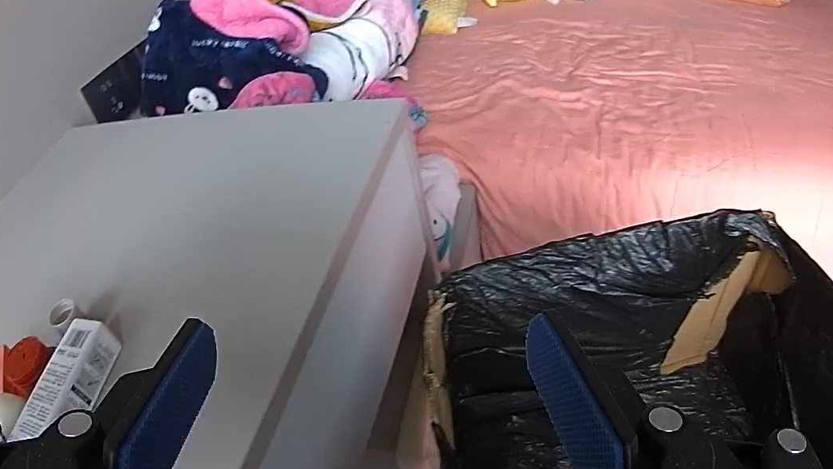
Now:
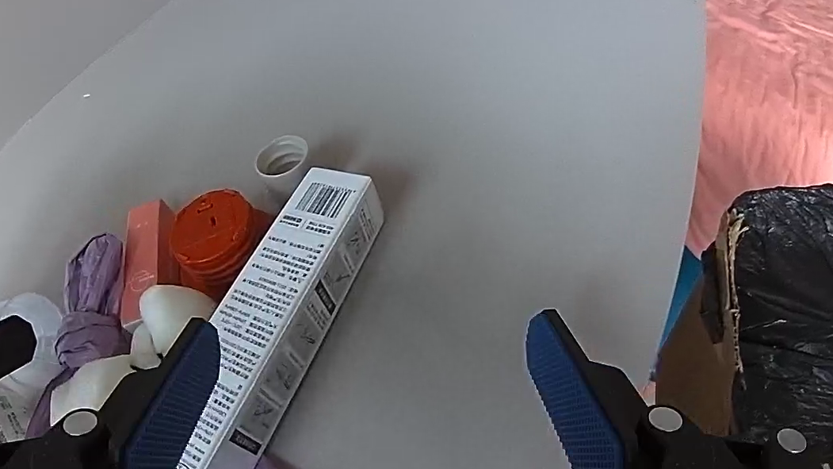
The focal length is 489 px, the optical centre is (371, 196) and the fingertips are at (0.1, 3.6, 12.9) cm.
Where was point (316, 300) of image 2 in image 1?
[74, 395]
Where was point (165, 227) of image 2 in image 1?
[5, 361]
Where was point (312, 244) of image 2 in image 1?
[68, 363]
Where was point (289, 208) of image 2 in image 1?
[61, 344]
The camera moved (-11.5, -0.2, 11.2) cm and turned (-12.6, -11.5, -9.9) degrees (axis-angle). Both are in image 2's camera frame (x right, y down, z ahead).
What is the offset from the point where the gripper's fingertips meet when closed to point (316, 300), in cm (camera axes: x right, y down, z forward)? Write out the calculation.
In image 1: (74, 395)
Lens distortion: too large to triangulate
Estimated depth ≈ 16.2 cm
Right of the camera = (x - centre x) × depth / focal length = (316 - 371) × 16.2 / 489 = -1.8 cm
Down from the camera = (y - centre y) × depth / focal length = (300 - 196) × 16.2 / 489 = 3.4 cm
Offset = (right, down, depth) - fingertips = (-1.8, 3.4, 16.2) - (0.1, 3.6, 12.9) = (-1.9, -0.2, 3.3) cm
Is that point where the fingertips would close? no
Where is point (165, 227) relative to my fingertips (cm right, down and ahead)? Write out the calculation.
In image 1: (5, 361)
Lens distortion: too large to triangulate
Estimated depth ≈ 21.0 cm
Right of the camera ≈ -9.5 cm
Down from the camera ≈ 1.4 cm
Offset = (right, down, depth) - fingertips = (-9.5, 1.4, 21.0) - (0.1, 3.6, 12.9) = (-9.6, -2.2, 8.1) cm
Is that point where the fingertips would close? no
